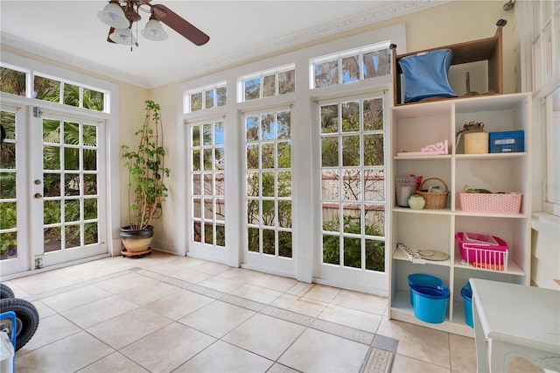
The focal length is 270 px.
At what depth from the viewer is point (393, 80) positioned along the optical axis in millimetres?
2162

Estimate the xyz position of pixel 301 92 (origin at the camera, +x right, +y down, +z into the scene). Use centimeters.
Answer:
(23, -103, 293)

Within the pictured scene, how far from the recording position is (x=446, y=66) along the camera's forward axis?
6.70ft

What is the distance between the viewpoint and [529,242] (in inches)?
68.3

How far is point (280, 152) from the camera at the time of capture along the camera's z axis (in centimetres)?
320

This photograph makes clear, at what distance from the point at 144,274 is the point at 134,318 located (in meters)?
1.13

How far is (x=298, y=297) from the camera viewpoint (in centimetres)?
259

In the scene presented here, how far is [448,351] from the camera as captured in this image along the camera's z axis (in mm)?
1767

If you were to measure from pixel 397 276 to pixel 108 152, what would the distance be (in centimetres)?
414

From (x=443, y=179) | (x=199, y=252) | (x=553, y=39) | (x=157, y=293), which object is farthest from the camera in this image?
(x=199, y=252)

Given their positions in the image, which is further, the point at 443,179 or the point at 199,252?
the point at 199,252

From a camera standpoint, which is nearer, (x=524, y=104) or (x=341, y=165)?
(x=524, y=104)

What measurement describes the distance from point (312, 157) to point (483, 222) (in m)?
1.62

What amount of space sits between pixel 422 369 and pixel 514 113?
76.3 inches

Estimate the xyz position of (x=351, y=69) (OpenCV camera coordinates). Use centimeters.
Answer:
(73, -120, 274)

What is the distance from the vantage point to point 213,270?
3.36 meters

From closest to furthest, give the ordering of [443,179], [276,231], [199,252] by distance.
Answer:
[443,179] → [276,231] → [199,252]

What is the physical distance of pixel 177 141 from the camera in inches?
160

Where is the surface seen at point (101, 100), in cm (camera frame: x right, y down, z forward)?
(-263, -127, 393)

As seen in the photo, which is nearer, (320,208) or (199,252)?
(320,208)

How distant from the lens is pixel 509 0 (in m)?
2.06

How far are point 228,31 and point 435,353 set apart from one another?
134 inches

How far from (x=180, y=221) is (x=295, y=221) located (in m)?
1.95
